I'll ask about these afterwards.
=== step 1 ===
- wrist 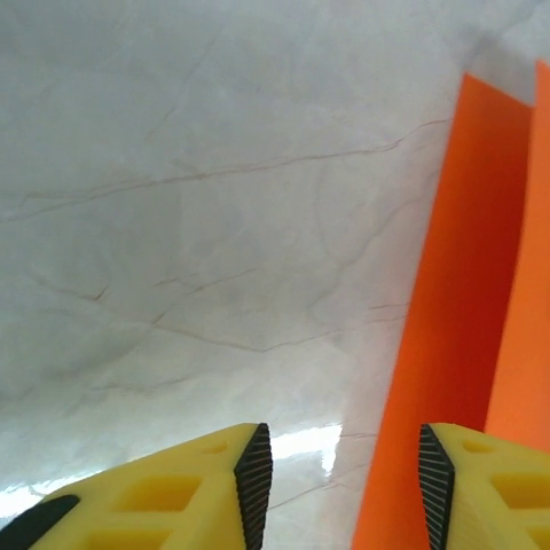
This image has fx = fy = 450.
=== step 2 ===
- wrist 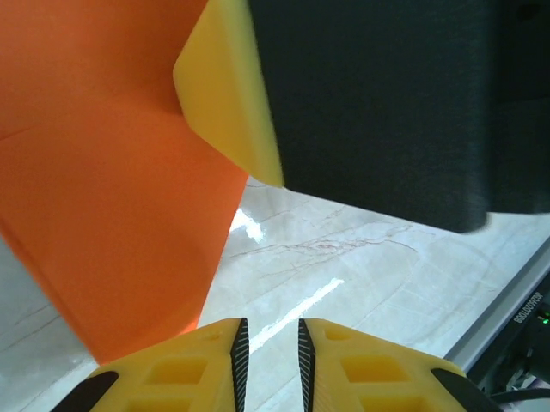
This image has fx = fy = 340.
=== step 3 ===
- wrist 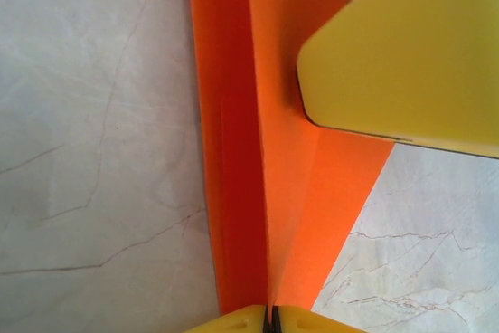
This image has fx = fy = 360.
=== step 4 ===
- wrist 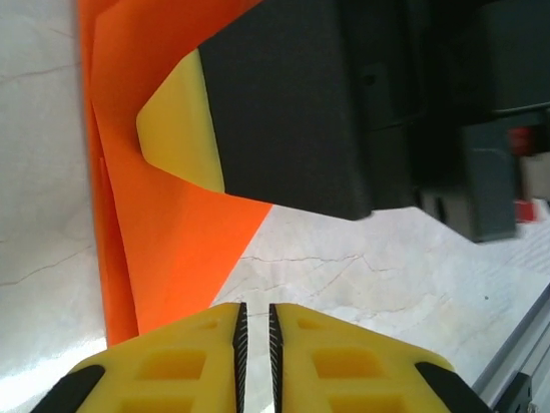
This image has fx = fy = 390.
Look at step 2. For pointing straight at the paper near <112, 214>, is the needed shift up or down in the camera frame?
up
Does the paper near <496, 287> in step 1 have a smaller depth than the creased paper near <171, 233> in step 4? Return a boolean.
false
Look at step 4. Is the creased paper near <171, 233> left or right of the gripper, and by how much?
left by 2.9 cm
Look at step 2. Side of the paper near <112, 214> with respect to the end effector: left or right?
left
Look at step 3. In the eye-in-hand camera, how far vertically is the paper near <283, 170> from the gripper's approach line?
up by 3.4 cm
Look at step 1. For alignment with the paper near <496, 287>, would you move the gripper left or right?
right
